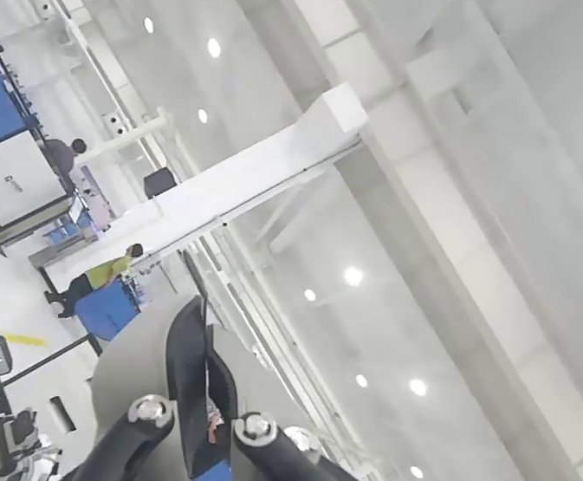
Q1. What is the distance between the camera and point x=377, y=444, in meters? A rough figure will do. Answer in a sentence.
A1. Along the camera's viewing axis, point x=377, y=444 is 5.17 meters out.

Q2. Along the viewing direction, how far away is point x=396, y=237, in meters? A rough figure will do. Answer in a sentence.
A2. Point x=396, y=237 has a depth from the camera of 3.76 meters.

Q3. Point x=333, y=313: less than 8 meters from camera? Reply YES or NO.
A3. YES.

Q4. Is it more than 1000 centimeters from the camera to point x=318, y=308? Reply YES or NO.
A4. NO.

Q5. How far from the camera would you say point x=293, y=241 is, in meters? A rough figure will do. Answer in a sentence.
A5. The estimated depth of point x=293, y=241 from the camera is 5.12 meters.

